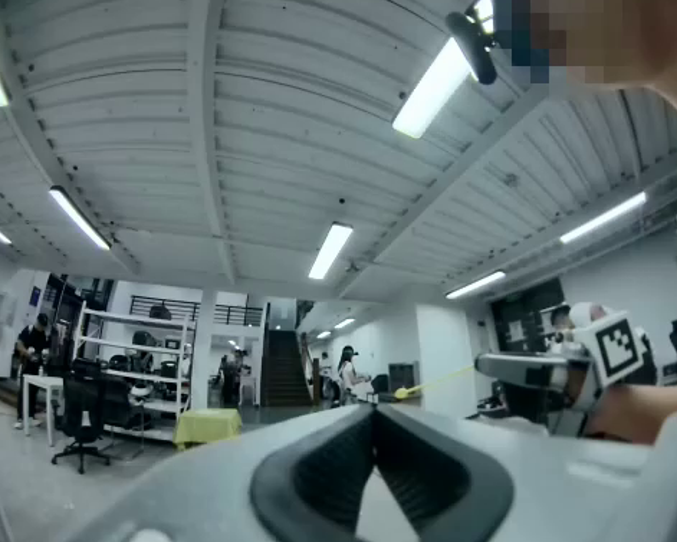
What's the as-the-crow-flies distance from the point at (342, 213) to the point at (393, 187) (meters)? 0.66
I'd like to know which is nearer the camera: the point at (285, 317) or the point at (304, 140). point at (304, 140)
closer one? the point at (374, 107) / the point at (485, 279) point at (374, 107)
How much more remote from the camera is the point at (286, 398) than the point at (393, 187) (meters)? 2.88
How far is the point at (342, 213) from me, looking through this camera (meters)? 2.53
